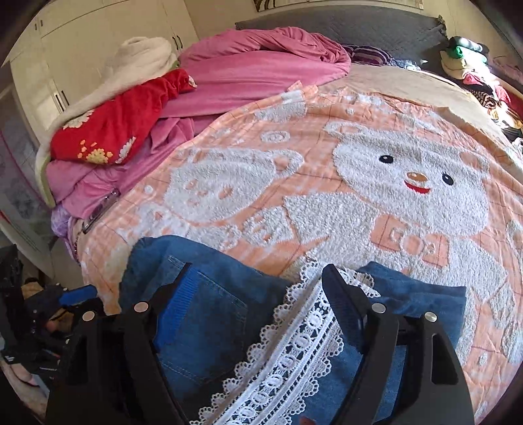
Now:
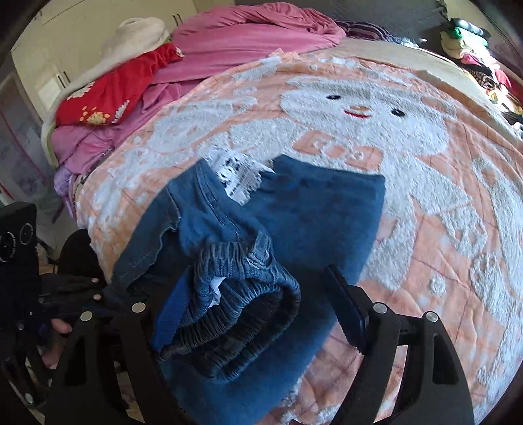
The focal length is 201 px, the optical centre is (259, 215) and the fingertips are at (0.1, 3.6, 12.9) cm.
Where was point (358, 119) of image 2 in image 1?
[421, 195]
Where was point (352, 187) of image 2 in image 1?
[447, 309]
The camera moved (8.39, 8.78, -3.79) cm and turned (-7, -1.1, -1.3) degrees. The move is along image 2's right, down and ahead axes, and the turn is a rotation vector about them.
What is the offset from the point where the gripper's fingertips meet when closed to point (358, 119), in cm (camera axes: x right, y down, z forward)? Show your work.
Match in image 1: (421, 195)
Lens distortion: too large to triangulate
Depth ≈ 23.3 cm
Right of the camera ≈ 13.9 cm
Down from the camera ≈ -13.4 cm
From the fingertips = (right, down, depth) − fingertips = (13.9, -13.4, 23.3) − (0.1, 3.6, 12.9) = (13.8, -17.0, 10.4) cm
Would the fingertips close on that exact spot? no
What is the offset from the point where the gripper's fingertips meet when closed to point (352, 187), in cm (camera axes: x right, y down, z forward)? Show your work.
Match in image 1: (447, 309)
Lens distortion: too large to triangulate
Depth ≈ 13.5 cm
Right of the camera ≈ 6.8 cm
Down from the camera ≈ -2.0 cm
From the fingertips = (right, down, depth) − fingertips = (6.8, -2.0, 13.5) − (0.1, 3.6, 12.9) = (6.7, -5.6, 0.6) cm
Would the fingertips close on that exact spot? no
